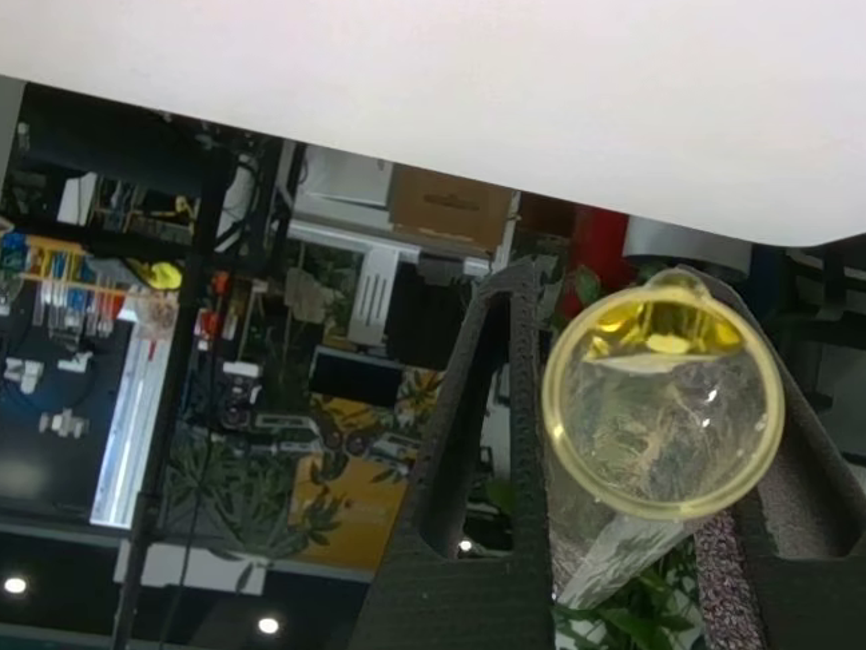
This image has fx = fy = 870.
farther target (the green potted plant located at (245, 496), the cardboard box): the green potted plant
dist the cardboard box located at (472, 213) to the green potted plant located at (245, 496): 1808 millimeters
